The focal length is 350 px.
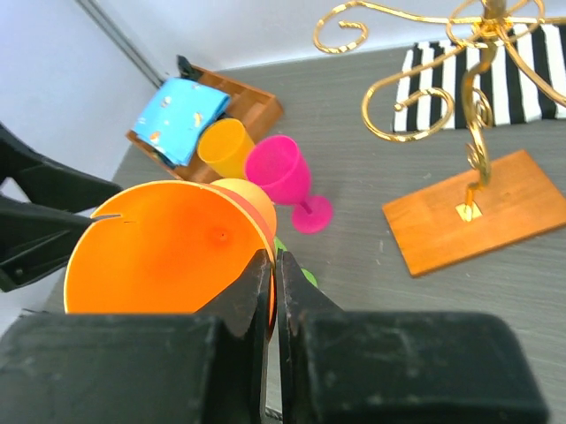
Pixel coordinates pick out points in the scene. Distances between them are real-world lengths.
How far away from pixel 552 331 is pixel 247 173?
41.9 cm

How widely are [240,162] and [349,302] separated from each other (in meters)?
0.27

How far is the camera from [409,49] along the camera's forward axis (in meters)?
0.68

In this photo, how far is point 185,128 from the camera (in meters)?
0.75

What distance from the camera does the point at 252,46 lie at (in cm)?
85.1

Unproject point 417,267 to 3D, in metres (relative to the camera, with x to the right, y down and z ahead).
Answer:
(0.191, 0.070, 0.472)

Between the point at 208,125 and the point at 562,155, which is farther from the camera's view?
the point at 208,125

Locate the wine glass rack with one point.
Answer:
[495, 208]

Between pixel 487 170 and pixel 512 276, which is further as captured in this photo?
pixel 512 276

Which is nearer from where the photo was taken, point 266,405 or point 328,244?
point 266,405

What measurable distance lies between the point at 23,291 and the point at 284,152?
725 mm

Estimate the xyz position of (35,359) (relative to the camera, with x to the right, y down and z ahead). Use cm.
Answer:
(-2.2, 1.3, 3.2)

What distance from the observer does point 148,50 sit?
0.98m

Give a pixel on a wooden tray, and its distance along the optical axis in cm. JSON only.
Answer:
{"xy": [261, 108], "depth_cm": 78.1}

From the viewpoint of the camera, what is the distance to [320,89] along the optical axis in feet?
2.43

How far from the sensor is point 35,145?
2.630 feet

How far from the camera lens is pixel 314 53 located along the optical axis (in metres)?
0.80

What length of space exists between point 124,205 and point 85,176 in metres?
0.20

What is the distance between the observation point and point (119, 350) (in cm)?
3.2
